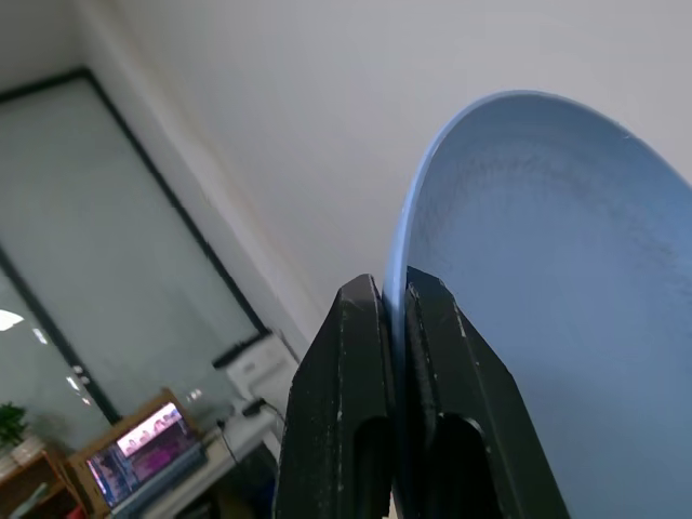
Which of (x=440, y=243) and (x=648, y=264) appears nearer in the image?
(x=440, y=243)

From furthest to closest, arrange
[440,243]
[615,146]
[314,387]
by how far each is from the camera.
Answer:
[615,146] > [440,243] > [314,387]

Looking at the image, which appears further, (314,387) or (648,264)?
(648,264)

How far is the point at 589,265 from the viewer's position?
16.3 cm

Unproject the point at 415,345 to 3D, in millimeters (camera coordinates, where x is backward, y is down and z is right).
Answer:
(-71, 14, 13)

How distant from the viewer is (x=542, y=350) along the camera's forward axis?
5.17 inches

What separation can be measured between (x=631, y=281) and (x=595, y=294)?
0.026 meters

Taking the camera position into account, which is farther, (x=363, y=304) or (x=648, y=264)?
(x=648, y=264)

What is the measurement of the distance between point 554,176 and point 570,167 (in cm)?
1.1

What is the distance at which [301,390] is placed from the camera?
64 mm

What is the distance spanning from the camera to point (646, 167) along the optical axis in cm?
17.4

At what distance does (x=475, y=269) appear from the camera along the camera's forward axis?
0.129 meters

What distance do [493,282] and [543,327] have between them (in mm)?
23

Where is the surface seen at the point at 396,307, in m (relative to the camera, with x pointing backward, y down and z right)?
(-0.078, 0.009, 0.010)

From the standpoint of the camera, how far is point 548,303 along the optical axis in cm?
14.2

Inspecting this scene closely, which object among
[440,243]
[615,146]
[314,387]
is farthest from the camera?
[615,146]

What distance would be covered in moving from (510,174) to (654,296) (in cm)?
8.6

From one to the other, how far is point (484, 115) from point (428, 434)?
105 mm

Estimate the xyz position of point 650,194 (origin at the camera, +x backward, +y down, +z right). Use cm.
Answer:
(-17.7, -2.7, 13.0)

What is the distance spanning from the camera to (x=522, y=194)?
15.0 cm

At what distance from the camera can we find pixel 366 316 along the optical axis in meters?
0.073

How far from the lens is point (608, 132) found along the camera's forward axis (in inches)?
6.55
